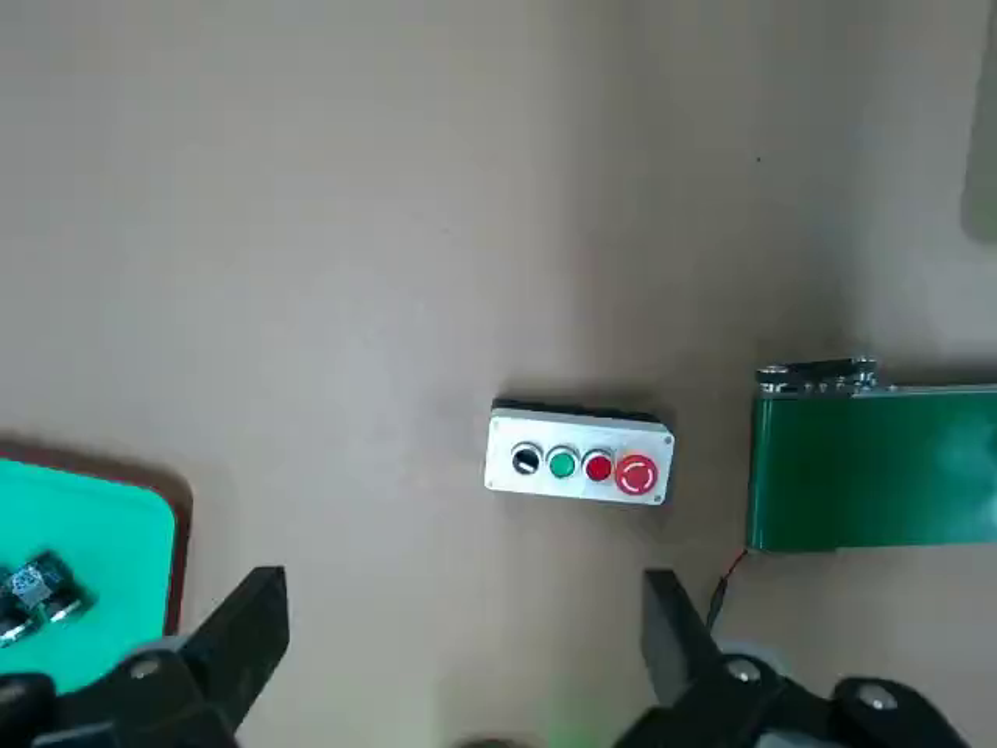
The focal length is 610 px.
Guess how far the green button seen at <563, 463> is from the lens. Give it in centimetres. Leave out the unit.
54.8
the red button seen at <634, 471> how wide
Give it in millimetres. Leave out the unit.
36
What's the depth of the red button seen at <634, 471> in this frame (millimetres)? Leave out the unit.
542
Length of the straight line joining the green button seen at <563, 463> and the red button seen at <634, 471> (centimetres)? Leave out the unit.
6.4
